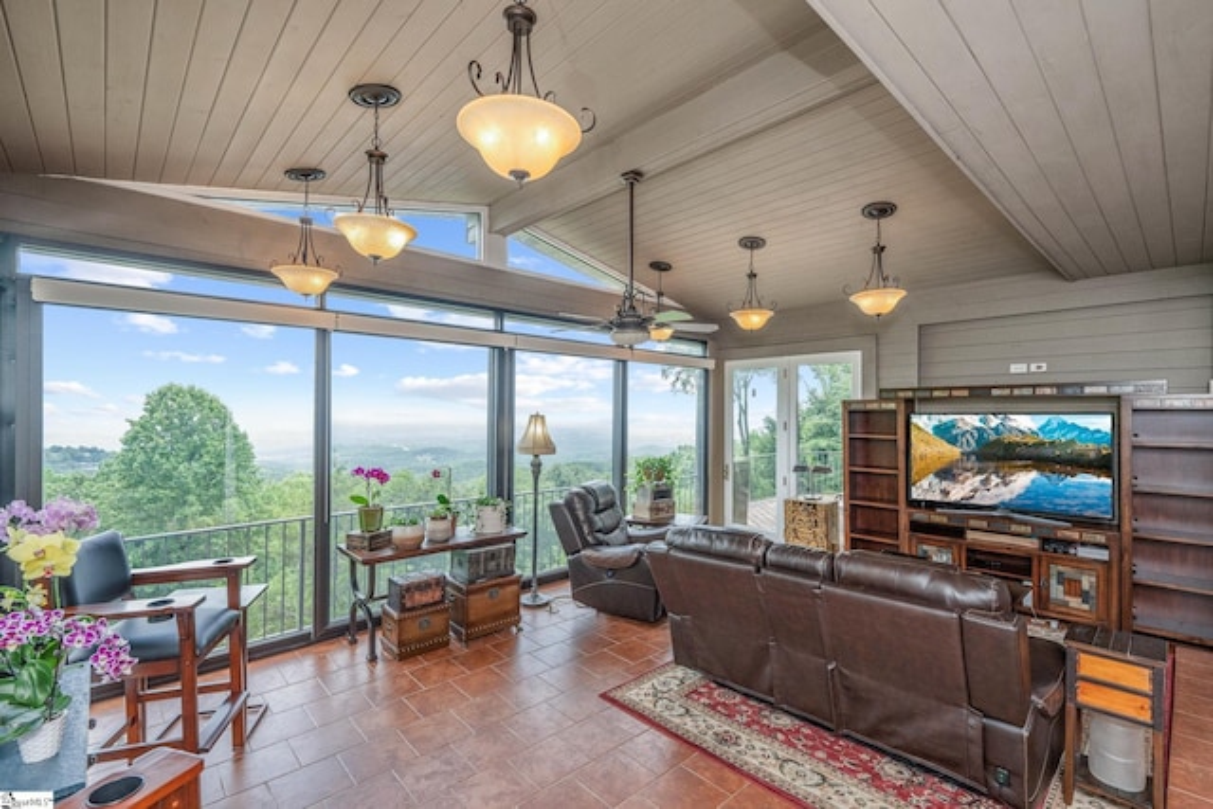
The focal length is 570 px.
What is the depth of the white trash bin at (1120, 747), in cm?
235.9
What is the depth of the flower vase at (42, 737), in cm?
135.9
